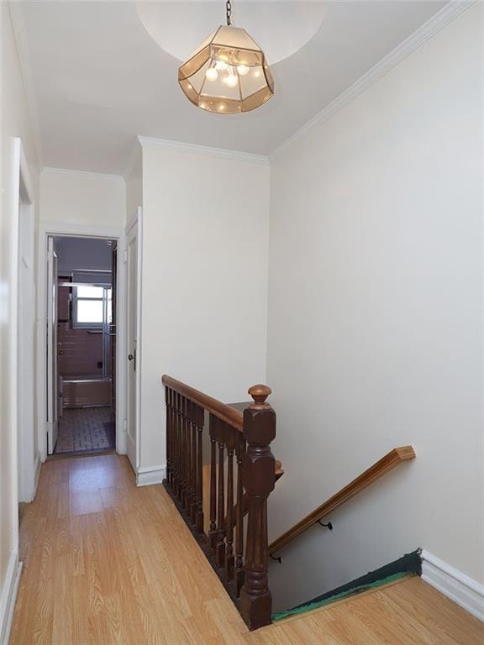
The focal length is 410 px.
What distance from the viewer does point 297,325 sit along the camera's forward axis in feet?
9.91

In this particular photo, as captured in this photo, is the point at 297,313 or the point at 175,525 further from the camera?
the point at 297,313

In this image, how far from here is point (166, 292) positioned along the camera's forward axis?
3.14 meters

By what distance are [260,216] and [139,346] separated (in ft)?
4.89

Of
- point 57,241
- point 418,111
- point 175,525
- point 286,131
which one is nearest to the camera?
point 418,111

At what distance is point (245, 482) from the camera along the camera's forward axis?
1.69 m

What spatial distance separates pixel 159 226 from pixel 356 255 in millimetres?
1539

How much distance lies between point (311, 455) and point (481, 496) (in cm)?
130

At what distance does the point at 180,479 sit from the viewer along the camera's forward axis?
2.74m

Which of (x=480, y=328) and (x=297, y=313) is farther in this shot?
(x=297, y=313)

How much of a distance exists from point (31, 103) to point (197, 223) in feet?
4.33

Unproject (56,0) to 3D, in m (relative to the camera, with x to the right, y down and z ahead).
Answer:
(-0.79, -1.37, 1.72)

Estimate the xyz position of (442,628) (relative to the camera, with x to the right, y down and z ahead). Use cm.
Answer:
(80, 122, 161)

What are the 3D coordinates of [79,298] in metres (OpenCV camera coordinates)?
(-2.75, -0.40, 6.84)

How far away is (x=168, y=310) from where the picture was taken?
3.15 m

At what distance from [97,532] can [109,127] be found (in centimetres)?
264

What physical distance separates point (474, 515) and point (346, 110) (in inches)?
88.8

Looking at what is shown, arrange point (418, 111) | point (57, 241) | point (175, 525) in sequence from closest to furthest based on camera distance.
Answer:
point (418, 111) < point (175, 525) < point (57, 241)

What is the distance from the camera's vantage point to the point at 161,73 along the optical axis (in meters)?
2.21

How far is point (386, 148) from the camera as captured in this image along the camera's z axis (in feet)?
7.04

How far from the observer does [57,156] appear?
3271 mm

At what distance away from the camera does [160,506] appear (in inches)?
107

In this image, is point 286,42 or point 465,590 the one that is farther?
point 286,42
